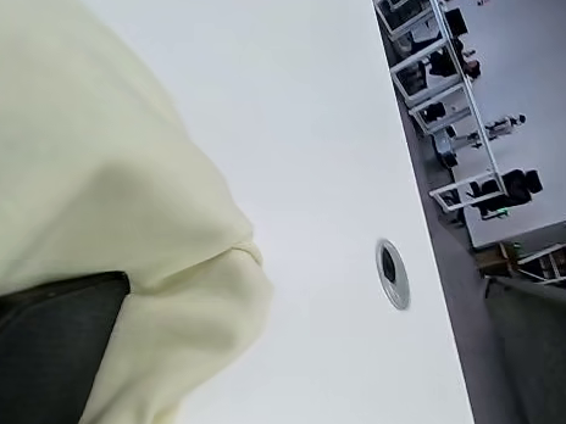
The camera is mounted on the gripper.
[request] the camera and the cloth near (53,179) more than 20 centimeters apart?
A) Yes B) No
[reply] B
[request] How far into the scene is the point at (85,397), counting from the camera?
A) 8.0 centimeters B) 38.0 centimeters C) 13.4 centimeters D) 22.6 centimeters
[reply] A
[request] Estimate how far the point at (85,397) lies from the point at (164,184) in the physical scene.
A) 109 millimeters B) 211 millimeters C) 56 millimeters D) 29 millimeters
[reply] C
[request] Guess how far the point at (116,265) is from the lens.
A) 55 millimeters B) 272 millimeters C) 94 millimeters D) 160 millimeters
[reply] C
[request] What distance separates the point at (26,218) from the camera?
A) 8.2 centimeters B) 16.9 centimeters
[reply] A
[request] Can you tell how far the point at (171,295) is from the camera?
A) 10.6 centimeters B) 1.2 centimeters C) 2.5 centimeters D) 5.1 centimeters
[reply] A
